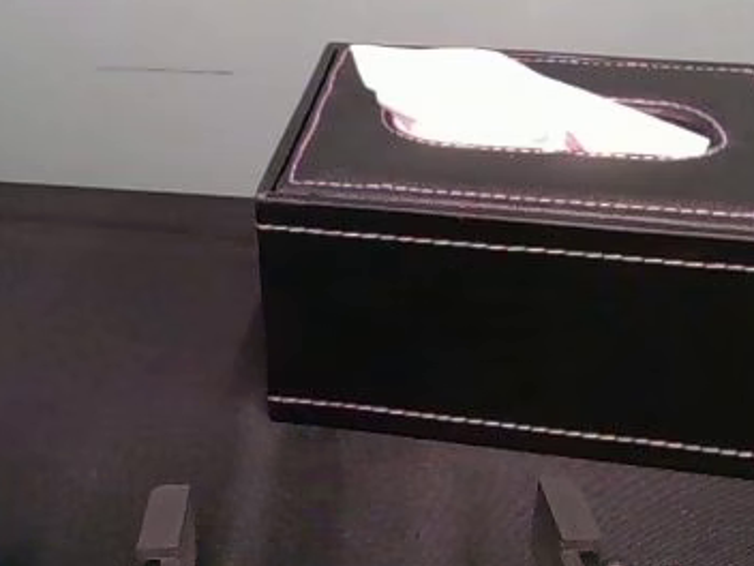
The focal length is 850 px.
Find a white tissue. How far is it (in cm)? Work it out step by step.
Position in the image: (453, 95)
Edges: (527, 148), (531, 71)
Size in pixels = sqrt((531 - 527)^2 + (148 - 71)^2) = 77 px
True size: about 2.7 cm
Depth = focal length * true size / size in pixels = 850 * 2.7 / 77 = 29.8 cm
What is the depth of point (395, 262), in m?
0.256
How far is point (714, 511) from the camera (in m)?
0.270
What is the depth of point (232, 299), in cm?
36.7
